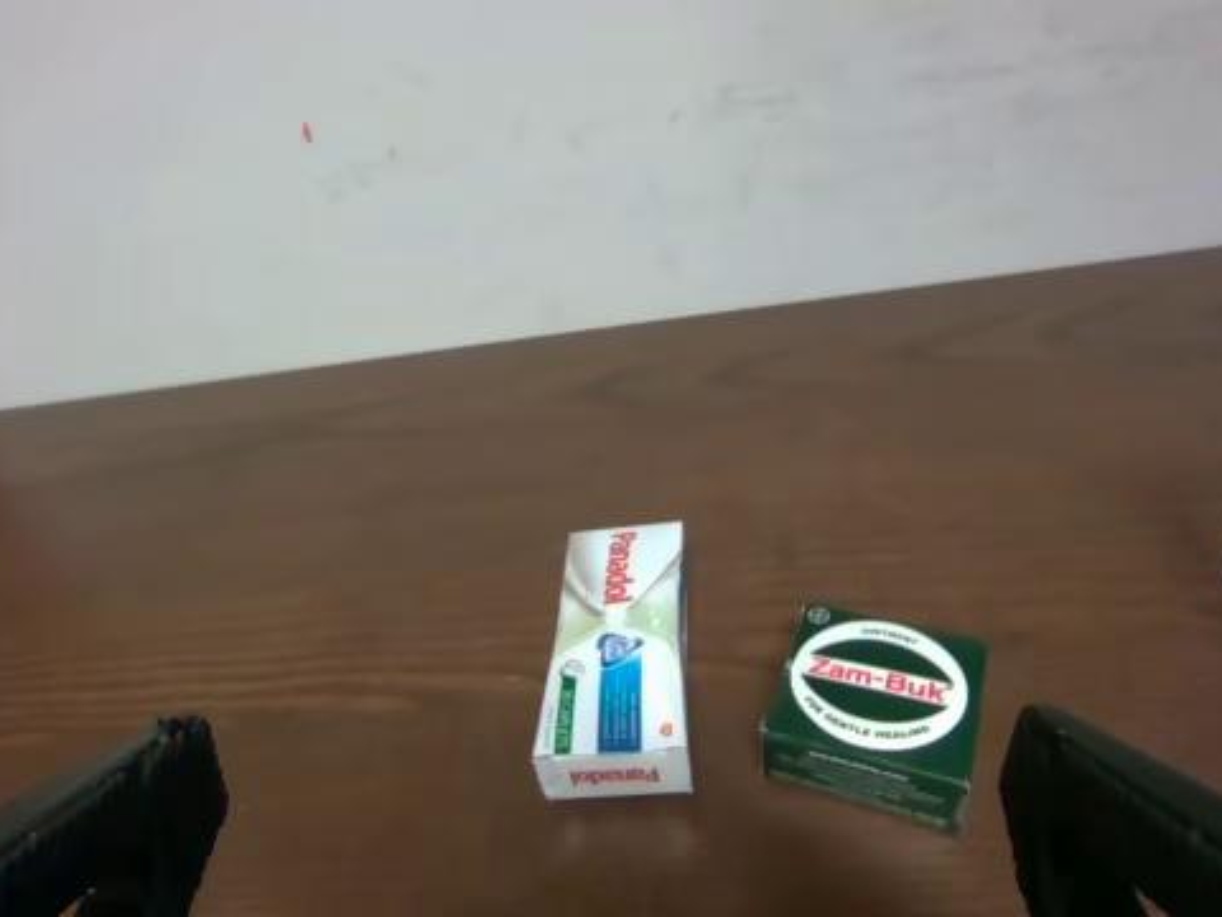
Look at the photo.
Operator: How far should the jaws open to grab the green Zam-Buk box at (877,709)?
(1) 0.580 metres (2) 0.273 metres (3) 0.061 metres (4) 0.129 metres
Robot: (3)
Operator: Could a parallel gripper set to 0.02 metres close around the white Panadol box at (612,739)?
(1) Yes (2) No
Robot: (2)
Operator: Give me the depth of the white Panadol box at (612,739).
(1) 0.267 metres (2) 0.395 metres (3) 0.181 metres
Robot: (1)
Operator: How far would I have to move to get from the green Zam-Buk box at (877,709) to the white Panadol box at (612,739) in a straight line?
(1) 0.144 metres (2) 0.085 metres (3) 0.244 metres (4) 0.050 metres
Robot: (2)
